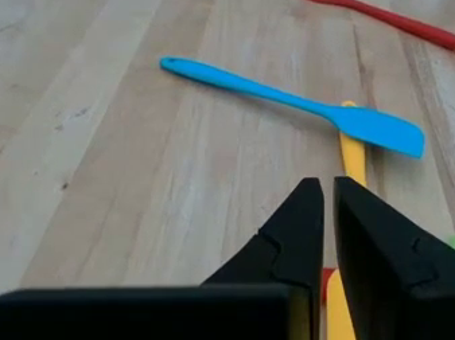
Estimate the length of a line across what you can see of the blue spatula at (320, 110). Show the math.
Real size ≈ 20.3 cm
Endpoints: (160, 61), (424, 142)
Size in the image = √((424 - 160)² + (142 - 61)²) = 276 px
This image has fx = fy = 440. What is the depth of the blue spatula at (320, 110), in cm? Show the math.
Depth = focal length · real size / size in the image = 440 · 20.3 / 276 = 32.4 cm
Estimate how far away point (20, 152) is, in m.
0.26
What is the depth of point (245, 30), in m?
0.40
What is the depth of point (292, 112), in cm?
32.4
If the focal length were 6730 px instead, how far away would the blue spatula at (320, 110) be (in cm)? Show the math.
Depth = focal length · real size / size in the image = 6730 · 20.3 / 276 = 495.0 cm
